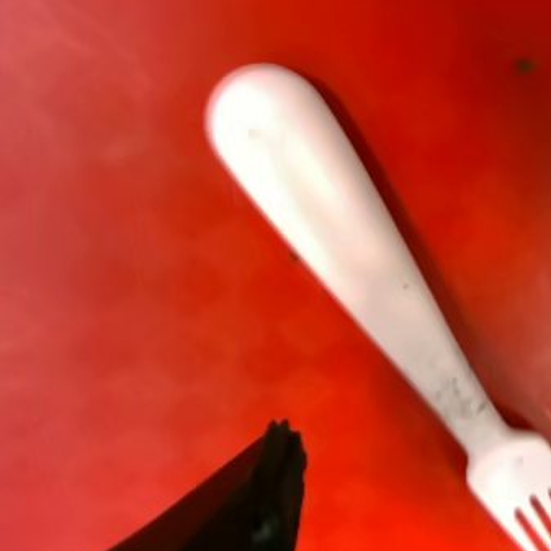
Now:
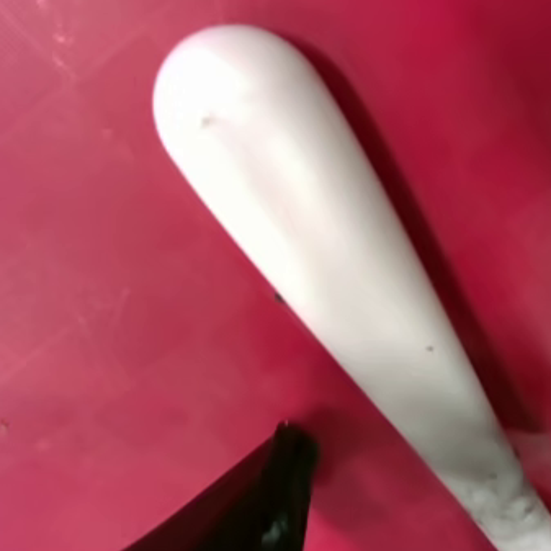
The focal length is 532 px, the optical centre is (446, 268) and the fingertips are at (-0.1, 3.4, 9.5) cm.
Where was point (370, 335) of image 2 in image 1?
[364, 279]
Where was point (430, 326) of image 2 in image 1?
[406, 271]
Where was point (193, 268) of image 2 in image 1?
[227, 239]
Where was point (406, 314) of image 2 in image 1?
[389, 263]
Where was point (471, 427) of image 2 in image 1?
[436, 343]
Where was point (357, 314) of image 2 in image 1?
[353, 266]
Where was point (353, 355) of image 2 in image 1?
[351, 292]
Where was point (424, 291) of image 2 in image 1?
[401, 248]
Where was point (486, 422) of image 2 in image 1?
[446, 339]
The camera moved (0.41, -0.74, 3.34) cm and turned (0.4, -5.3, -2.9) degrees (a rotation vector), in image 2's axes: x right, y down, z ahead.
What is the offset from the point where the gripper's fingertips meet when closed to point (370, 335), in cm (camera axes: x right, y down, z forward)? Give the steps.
In image 1: (364, 279)
Lens distortion: small
Without the rotation = (364, 279) rotated by (-0.4, 5.3, 2.9) degrees = (413, 280)
Disparity in y = 280 - 335 = -55 px
Pixels from centre = 280 - 268 = 12 px
Depth = (focal length * move down - pixels from centre * move ahead) / disparity = (532 * (-0.74) - 12 * 3.34) / (-55) = (-393.68 - 40.08) / (-55) = -433.76 / (-55) = 7.9 cm
Right of the camera = (x - centre x) * depth / focal length = (370 - 446) * 7.9 / 532 = -1.1 cm
Down from the camera = (y - centre y) * depth / focal length = (335 - 268) * 7.9 / 532 = 1.0 cm
Offset = (right, down, depth) - fingertips = (-1.1, 1.0, 7.9) - (-0.1, 3.4, 9.5) = (-1.0, -2.4, -1.6) cm
Between the fingers? no
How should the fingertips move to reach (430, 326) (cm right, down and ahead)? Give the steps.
In image 1: (406, 271)
Lens distortion: small
Without the rotation = (406, 271) rotated by (-0.4, 5.3, 2.9) degrees = (455, 274)
Disparity in y = 274 - 326 = -52 px
Pixels from centre = 274 - 268 = 6 px
Depth = (focal length * move down - pixels from centre * move ahead) / disparity = (532 * (-0.74) - 6 * 3.34) / (-52) = (-393.68 - 20.04) / (-52) = -413.72 / (-52) = 8.0 cm
Right of the camera = (x - centre x) * depth / focal length = (430 - 446) * 8.0 / 532 = -0.2 cm
Down from the camera = (y - centre y) * depth / focal length = (326 - 268) * 8.0 / 532 = 0.9 cm
Offset = (right, down, depth) - fingertips = (-0.2, 0.9, 8.0) - (-0.1, 3.4, 9.5) = (-0.1, -2.5, -1.5) cm
Between the fingers? no
